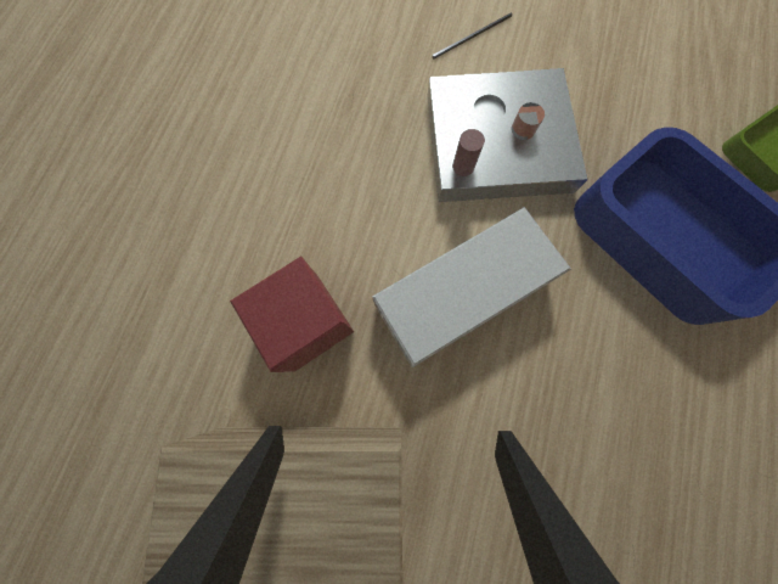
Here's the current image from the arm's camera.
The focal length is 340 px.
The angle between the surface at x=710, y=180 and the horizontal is 90°.
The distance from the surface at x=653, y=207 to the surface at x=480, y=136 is 130 mm.
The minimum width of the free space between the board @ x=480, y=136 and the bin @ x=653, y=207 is 4 mm.
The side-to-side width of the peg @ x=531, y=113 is 17 mm.
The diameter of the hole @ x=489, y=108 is 22 mm.
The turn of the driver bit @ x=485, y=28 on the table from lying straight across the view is 32°.
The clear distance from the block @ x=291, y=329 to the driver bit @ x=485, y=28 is 194 mm.
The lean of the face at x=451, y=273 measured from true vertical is 90°.
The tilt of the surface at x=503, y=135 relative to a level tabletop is 0°.
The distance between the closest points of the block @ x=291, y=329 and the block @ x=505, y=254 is 20 mm.
